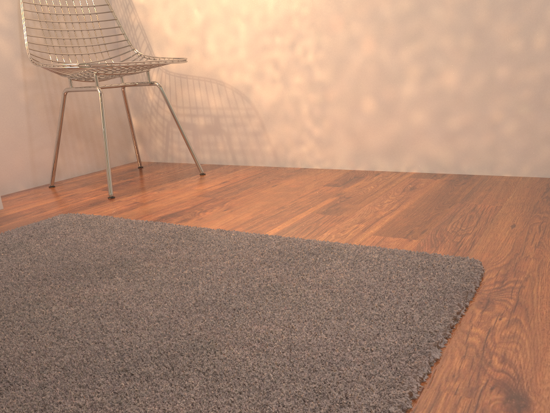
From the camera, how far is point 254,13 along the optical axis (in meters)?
2.25

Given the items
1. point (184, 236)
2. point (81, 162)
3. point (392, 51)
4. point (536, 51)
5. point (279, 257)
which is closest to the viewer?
point (279, 257)

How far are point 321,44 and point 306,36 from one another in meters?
0.08

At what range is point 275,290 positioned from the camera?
101 cm

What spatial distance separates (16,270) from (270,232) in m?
0.62

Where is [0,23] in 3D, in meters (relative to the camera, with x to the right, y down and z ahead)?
(-1.06, -0.70, 2.16)

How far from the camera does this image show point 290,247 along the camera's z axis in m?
1.25

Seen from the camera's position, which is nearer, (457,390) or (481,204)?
(457,390)

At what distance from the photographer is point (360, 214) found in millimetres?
1550

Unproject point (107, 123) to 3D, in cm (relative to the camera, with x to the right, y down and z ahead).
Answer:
(-80, -39, 263)

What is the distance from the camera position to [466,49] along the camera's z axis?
1.87 metres

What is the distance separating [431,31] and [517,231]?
90 cm

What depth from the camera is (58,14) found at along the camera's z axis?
238cm

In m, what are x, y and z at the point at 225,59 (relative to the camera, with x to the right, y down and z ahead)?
(-0.21, -0.63, 2.38)

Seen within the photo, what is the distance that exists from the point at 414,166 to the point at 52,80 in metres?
1.56

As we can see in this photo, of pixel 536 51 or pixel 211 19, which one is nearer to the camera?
pixel 536 51

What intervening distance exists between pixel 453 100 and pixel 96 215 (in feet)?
4.17

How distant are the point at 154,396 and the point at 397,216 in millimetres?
980

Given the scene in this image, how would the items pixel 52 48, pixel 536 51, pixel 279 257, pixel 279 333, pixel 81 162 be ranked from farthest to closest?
pixel 81 162
pixel 52 48
pixel 536 51
pixel 279 257
pixel 279 333

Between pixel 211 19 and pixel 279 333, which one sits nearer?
pixel 279 333

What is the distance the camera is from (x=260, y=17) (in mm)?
2242

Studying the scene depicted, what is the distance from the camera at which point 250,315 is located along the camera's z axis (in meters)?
0.90

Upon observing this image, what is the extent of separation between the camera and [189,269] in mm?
1145
